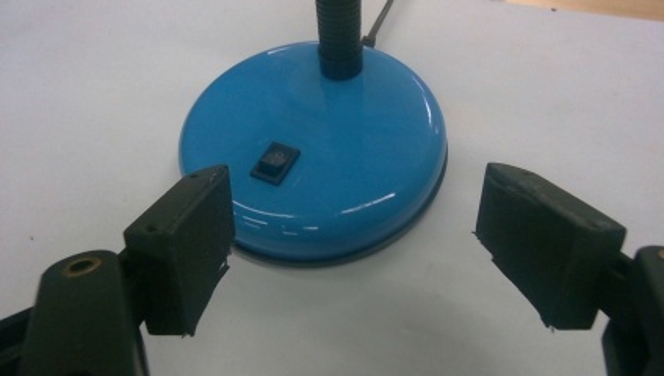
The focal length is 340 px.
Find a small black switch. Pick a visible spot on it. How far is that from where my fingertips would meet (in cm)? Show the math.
Where the fingertips would meet: pixel (358, 207), depth ~ 11.2 cm
Small black switch: pixel (273, 166), depth ~ 15.6 cm
Forward = object depth - fingertip depth = 15.6 - 11.2 = 4.4 cm
Right of the fingertips ~ -3.5 cm
Down from the fingertips ~ -1.6 cm
Distance = sqrt(forward**2 + right**2 + down**2) = sqrt(4.4**2 + (-3.5)**2 + (-1.6)**2) = 5.8 cm
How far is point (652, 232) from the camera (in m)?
0.156
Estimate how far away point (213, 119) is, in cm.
17.7
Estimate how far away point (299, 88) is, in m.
0.185
